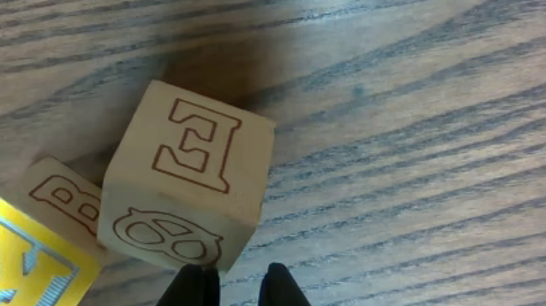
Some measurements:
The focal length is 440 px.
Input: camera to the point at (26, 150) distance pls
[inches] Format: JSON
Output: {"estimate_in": 4.6}
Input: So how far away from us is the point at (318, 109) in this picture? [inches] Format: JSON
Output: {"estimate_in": 4.7}
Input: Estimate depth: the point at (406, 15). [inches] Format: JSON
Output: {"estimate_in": 4.5}
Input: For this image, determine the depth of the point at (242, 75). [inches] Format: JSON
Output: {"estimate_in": 4.5}
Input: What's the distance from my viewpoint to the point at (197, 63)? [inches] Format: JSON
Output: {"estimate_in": 4.5}
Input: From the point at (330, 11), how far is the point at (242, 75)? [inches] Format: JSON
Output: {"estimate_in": 1.1}
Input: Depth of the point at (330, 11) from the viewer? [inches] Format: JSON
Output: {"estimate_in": 4.4}
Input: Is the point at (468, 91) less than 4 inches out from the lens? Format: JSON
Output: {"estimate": false}
